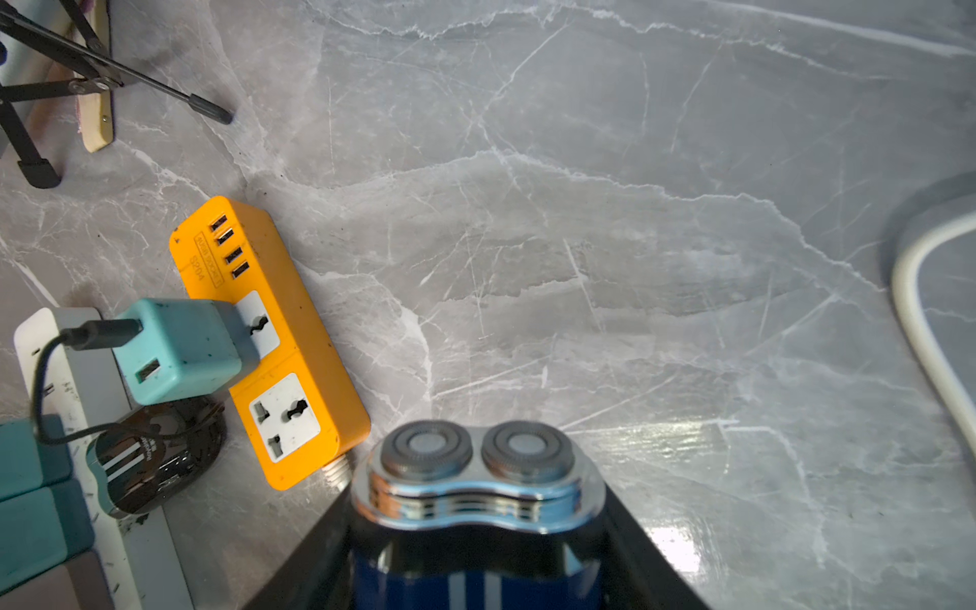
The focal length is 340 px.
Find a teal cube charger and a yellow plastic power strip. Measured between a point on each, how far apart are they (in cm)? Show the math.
Teal cube charger: pixel (191, 352), depth: about 15.4 cm
Yellow plastic power strip: pixel (300, 405), depth: about 18.5 cm
Difference in the image plane: about 4.5 cm
Depth difference = 18.5 - 15.4 = 3.1 cm
Total distance = sqrt(difference in the image plane^2 + depth difference^2) = sqrt(4.5^2 + 3.1^2) = 5.5 cm
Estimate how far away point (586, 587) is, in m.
0.061
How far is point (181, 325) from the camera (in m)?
0.156
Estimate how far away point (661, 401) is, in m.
0.176
